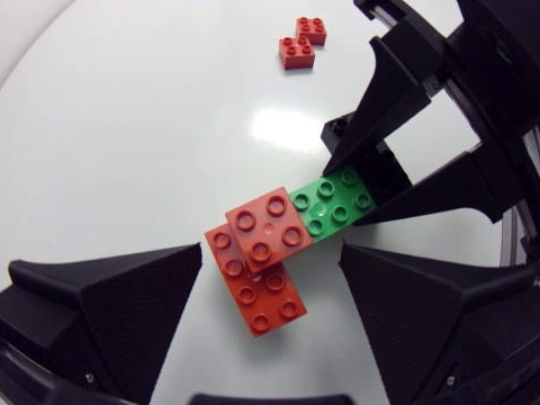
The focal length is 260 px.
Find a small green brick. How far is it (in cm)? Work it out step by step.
Location: (332, 201)
Endpoints: (320, 178), (346, 226)
Span in the image = sqrt((346 - 320)^2 + (226 - 178)^2) = 55 px
Real span ≈ 3.1 cm
Distance = focal length * real span / span in the image = 260 * 3.1 / 55 = 14.7 cm
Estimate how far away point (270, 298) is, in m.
0.121
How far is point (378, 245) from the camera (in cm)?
18.7
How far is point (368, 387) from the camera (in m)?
0.145
